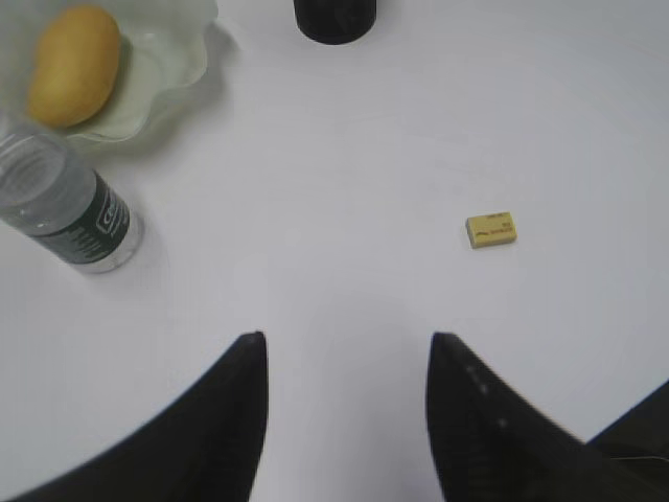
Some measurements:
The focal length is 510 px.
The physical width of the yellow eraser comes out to 2.4 cm.
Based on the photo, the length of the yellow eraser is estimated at 3.4 cm.
